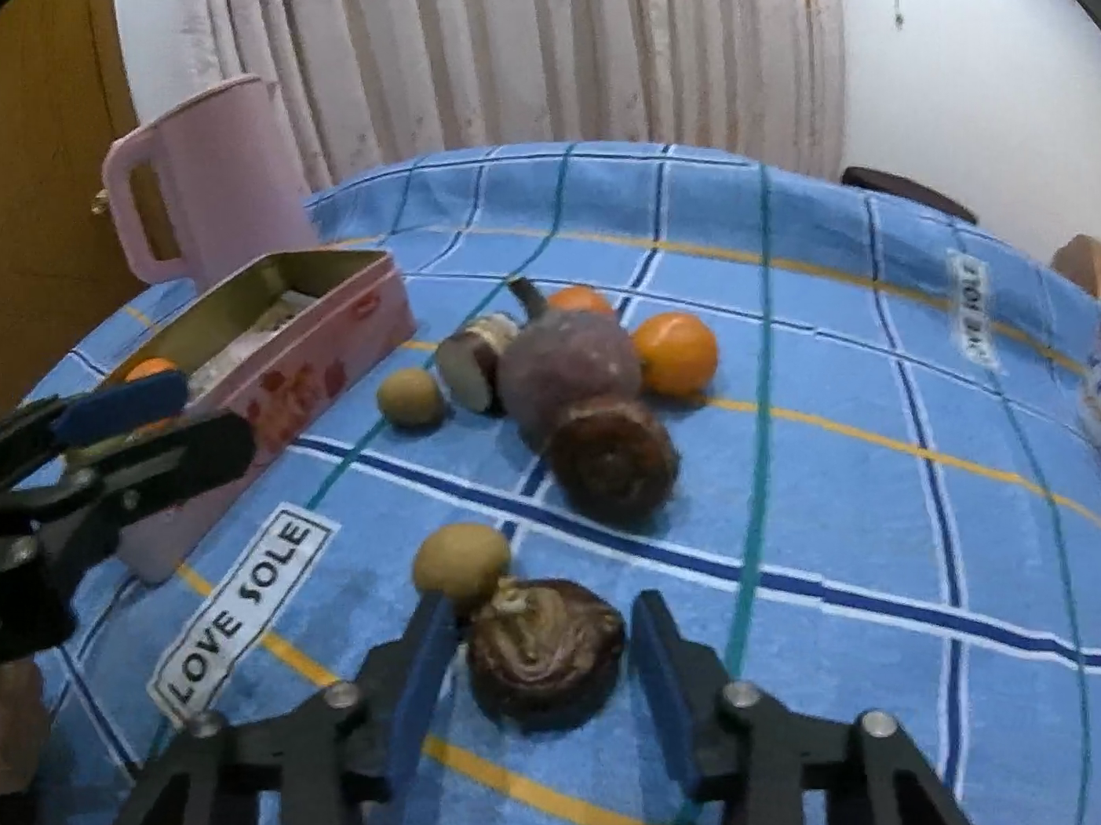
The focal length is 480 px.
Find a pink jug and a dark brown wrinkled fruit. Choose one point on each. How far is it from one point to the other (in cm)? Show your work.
Pink jug: at (220, 157), depth ~ 27.8 cm
Dark brown wrinkled fruit: at (546, 641), depth ~ 10.8 cm
Offset in the image plane ~ 43.1 cm
Depth offset = 27.8 - 10.8 = 17.0 cm
Distance = sqrt(offset in the image plane**2 + depth offset**2) = sqrt(43.1**2 + 17.0**2) = 46.3 cm
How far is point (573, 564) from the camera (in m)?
0.146
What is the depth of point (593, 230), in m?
0.318
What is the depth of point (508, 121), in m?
0.985
